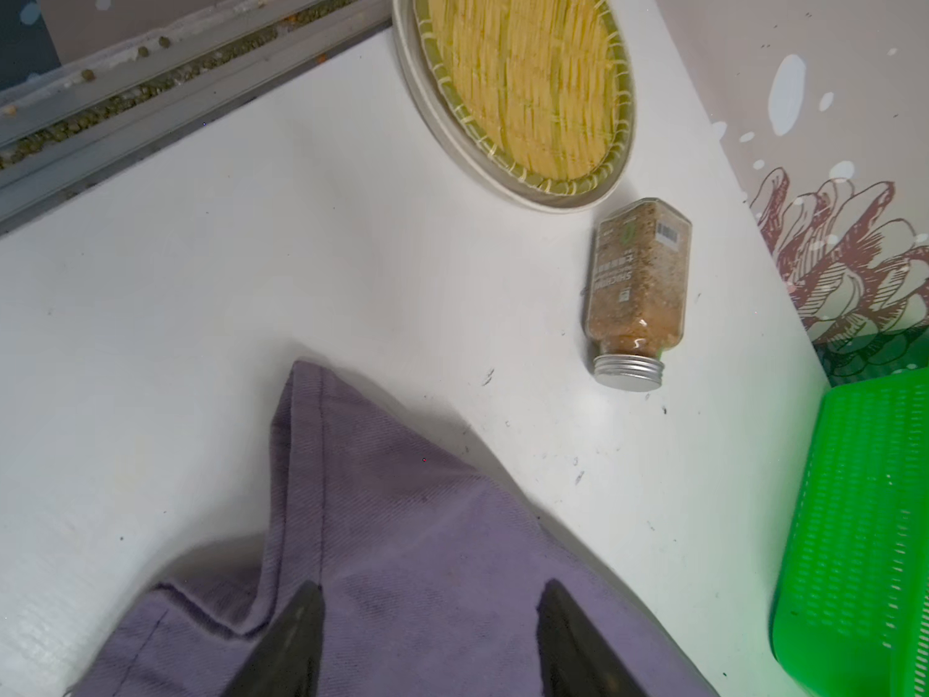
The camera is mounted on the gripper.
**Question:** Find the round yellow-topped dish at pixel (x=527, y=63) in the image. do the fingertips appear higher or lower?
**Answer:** lower

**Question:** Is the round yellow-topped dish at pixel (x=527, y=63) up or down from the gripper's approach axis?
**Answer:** up

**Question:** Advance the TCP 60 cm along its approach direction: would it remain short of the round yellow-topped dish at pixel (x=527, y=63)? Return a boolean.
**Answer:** false

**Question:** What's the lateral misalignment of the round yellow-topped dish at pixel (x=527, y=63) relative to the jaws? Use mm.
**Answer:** 67 mm right

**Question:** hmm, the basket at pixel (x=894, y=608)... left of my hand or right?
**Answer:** right

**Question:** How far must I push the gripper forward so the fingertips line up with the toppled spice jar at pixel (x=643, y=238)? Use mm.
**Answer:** 214 mm

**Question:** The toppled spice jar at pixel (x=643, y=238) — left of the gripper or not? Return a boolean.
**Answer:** false

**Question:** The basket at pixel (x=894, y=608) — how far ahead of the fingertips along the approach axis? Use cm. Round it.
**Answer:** 14 cm

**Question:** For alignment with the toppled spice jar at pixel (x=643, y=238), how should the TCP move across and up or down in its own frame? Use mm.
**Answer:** 140 mm right; 33 mm up

